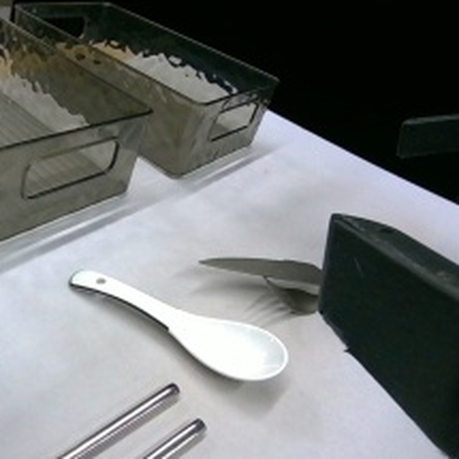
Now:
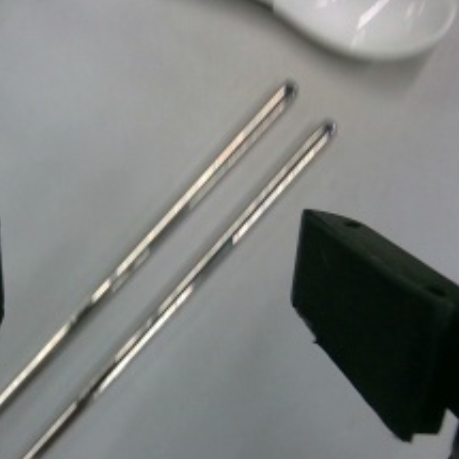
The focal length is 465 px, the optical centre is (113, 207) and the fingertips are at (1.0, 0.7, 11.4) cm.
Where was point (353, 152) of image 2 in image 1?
[218, 452]
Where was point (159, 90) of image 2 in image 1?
[77, 366]
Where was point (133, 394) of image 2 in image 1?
out of view
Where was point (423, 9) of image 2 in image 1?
[267, 353]
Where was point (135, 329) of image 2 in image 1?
out of view
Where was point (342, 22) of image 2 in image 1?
[213, 351]
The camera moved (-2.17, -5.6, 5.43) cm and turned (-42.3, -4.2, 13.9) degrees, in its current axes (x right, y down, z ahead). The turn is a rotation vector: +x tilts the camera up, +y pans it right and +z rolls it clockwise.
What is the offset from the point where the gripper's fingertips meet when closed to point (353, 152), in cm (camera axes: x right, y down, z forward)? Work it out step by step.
Match in image 1: (218, 452)
Lens distortion: small
Corrected for the turn = (218, 452) rotated by (42.3, 4.2, -13.9) degrees = (258, 56)
Parallax in y = 56 - 152 = -96 px
Pixels from centre = 56 - 207 = -151 px
Depth = (focal length * move down - pixels from centre * move ahead) / parallax = (465 * (-5.6) - (-151) * 5.43) / (-96) = (-2604 - (-819.93)) / (-96) = -1784.07 / (-96) = 18.6 cm
Right of the camera = (x - centre x) * depth / focal length = (353 - 113) * 18.6 / 465 = 9.6 cm
Down from the camera = (y - centre y) * depth / focal length = (152 - 207) * 18.6 / 465 = -2.2 cm
Offset = (right, down, depth) - fingertips = (9.6, -2.2, 18.6) - (1.0, 0.7, 11.4) = (8.6, -2.9, 7.2) cm
Between the fingers? no
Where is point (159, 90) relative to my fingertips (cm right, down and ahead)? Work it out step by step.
Match in image 1: (77, 366)
Lens distortion: small
Corrected for the turn = (77, 366) rotated by (42.3, 4.2, -13.9) degrees = (108, 9)
Parallax in y = 9 - 90 = -81 px
Pixels from centre = 9 - 207 = -198 px
Depth = (focal length * move down - pixels from centre * move ahead) / parallax = (465 * (-5.6) - (-198) * 5.43) / (-81) = (-2604 - (-1075.14)) / (-81) = -1528.86 / (-81) = 18.9 cm
Right of the camera = (x - centre x) * depth / focal length = (159 - 113) * 18.9 / 465 = 1.9 cm
Down from the camera = (y - centre y) * depth / focal length = (90 - 207) * 18.9 / 465 = -4.8 cm
Offset = (right, down, depth) - fingertips = (1.9, -4.8, 18.9) - (1.0, 0.7, 11.4) = (0.9, -5.5, 7.5) cm
Between the fingers? no
